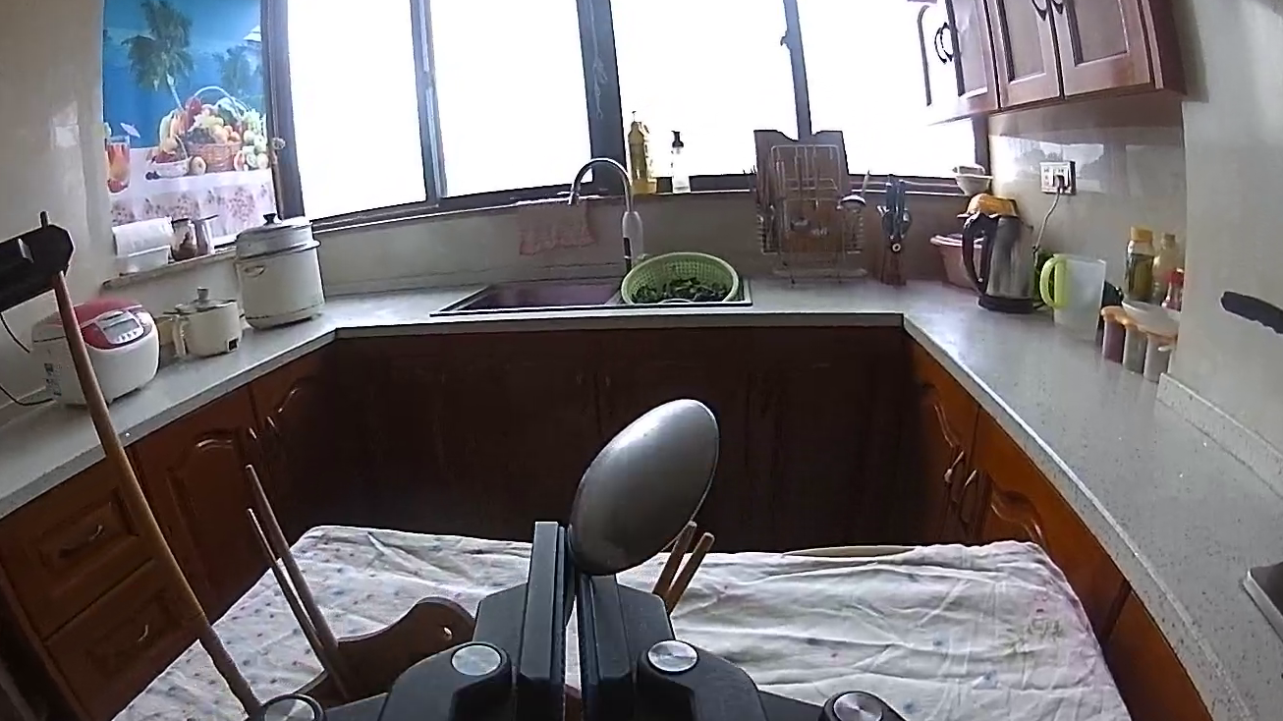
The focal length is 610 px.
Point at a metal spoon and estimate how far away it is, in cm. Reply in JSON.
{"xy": [644, 486], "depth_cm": 10.0}
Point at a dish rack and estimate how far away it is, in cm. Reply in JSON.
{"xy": [808, 211], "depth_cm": 150.9}
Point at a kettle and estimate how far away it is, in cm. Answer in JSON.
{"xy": [1004, 278], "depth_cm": 111.4}
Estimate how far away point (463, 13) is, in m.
1.941
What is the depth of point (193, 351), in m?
1.366
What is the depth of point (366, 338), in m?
1.545
